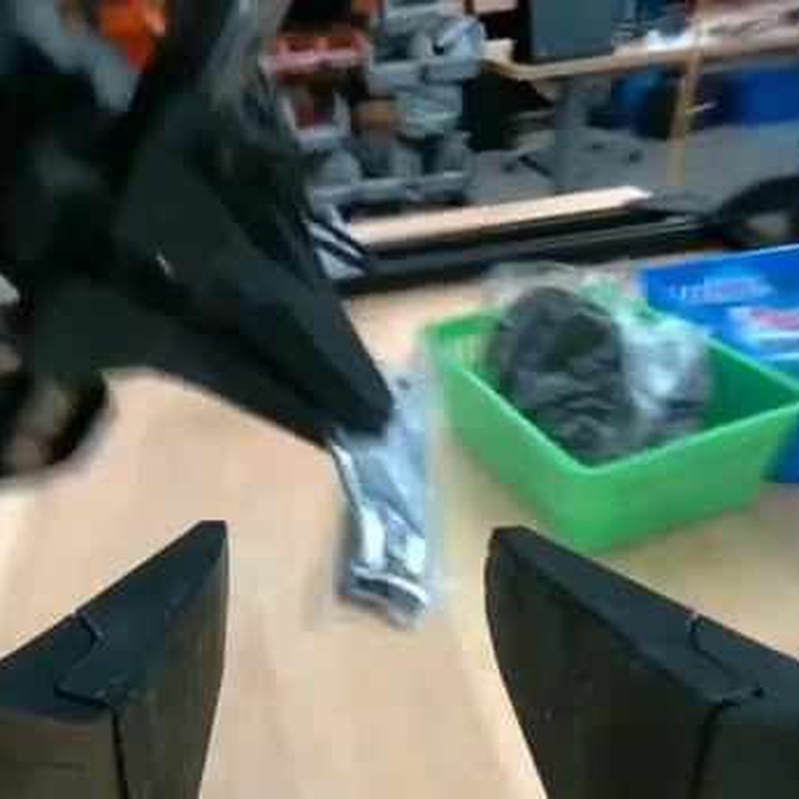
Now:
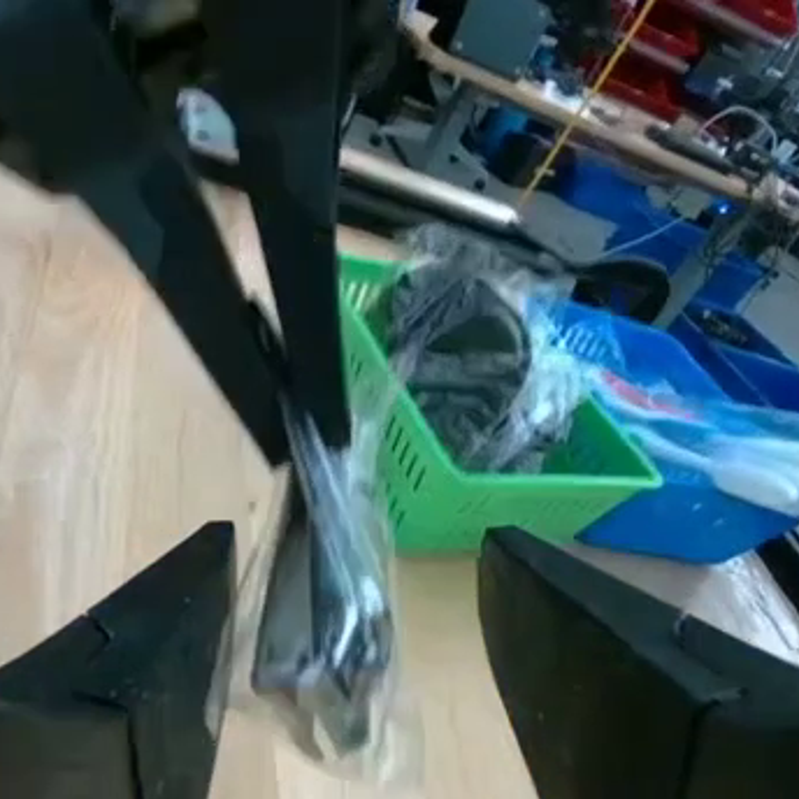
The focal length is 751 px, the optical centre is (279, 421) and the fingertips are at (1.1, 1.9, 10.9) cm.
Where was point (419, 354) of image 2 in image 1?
[530, 380]
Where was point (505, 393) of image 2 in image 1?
[614, 381]
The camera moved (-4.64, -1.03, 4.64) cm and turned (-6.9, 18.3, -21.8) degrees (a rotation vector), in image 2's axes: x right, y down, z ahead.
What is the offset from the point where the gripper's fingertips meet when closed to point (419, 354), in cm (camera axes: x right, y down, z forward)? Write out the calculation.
In image 1: (530, 380)
Lens distortion: small
Corrected for the turn = (530, 380) rotated by (6.9, -18.3, 21.8) degrees = (302, 343)
Shift in x = 302 − 419 = -117 px
Pixels from centre = 302 − 279 = 23 px
Depth = (focal length × move right − pixels from centre × move ahead) / shift = (751 × (-4.64) − 23 × 4.64) / (-117) = (-3484.64 − 106.72) / (-117) = -3591.36 / (-117) = 30.7 cm
Right of the camera = (x − centre x) × depth / focal length = (419 − 279) × 30.7 / 751 = 5.7 cm
Down from the camera = (y − centre y) × depth / focal length = (354 − 421) × 30.7 / 751 = -2.7 cm
Offset = (right, down, depth) − fingertips = (5.7, -2.7, 30.7) − (1.1, 1.9, 10.9) = (4.6, -4.6, 19.8) cm
Would closing now pinch that exact spot? no
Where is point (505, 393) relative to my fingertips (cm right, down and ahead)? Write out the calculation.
In image 1: (614, 381)
Lens distortion: small
Corrected for the turn = (614, 381) rotated by (6.9, -18.3, 21.8) degrees = (368, 373)
Shift in x = 368 − 505 = -137 px
Pixels from centre = 368 − 279 = 89 px
Depth = (focal length × move right − pixels from centre × move ahead) / shift = (751 × (-4.64) − 89 × 4.64) / (-137) = (-3484.64 − 412.96) / (-137) = -3897.6 / (-137) = 28.4 cm
Right of the camera = (x − centre x) × depth / focal length = (505 − 279) × 28.4 / 751 = 8.5 cm
Down from the camera = (y − centre y) × depth / focal length = (393 − 421) × 28.4 / 751 = -1.1 cm
Offset = (right, down, depth) − fingertips = (8.5, -1.1, 28.4) − (1.1, 1.9, 10.9) = (7.4, -3.0, 17.5) cm
Would closing now pinch that exact spot? no
